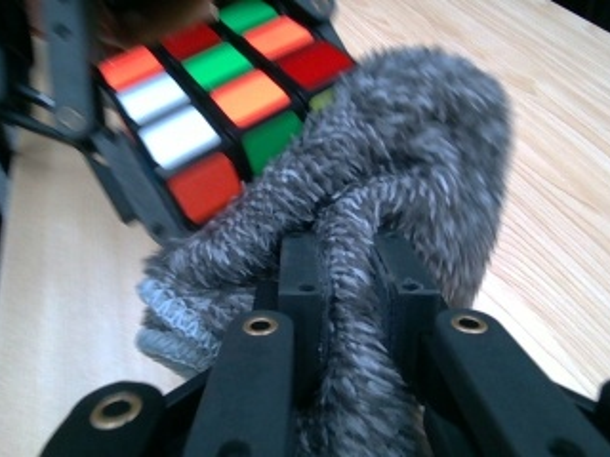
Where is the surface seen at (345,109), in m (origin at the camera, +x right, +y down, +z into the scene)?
(0.009, -0.027, 0.094)

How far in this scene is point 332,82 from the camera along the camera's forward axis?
9.4 centimetres

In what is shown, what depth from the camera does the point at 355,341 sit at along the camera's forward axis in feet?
0.26

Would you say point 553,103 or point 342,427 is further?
point 553,103

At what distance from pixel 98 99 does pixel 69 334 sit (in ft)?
0.44

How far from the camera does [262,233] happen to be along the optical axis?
0.299 ft

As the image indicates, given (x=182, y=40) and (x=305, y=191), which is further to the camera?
(x=182, y=40)

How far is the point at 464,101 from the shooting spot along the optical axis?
0.10 meters

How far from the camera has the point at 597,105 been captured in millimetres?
360

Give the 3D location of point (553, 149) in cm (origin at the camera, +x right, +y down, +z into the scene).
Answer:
(19.0, -6.0, 31.4)

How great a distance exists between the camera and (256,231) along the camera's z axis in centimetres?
9.1

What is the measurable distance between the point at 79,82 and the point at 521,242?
0.24m

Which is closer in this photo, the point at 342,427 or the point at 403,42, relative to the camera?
the point at 342,427

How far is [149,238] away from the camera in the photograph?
23.5 cm

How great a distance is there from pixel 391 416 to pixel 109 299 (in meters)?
0.18

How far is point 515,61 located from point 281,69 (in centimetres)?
38.0

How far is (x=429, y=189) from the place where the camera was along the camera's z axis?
0.09m

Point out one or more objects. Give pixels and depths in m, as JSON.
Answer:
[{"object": "cube", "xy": [218, 86], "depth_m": 0.110}]
